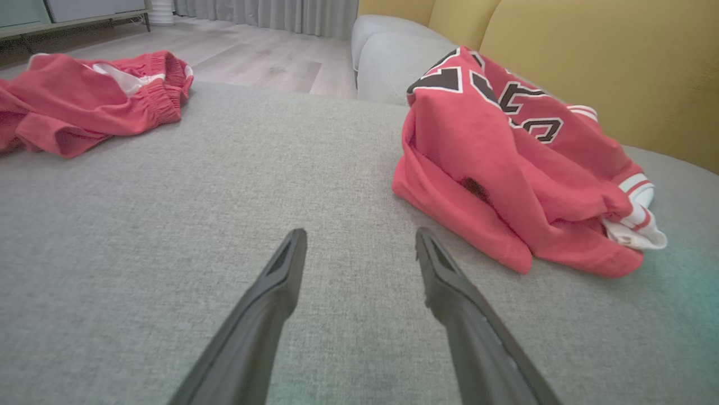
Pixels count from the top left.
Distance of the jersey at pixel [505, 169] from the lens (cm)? 15.7 cm
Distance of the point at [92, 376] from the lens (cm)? 10.6 cm
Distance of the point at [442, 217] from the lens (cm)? 17.5 cm
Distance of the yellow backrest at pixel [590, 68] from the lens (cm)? 75.0 cm
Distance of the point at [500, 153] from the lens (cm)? 15.8 cm
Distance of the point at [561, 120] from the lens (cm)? 22.5 cm
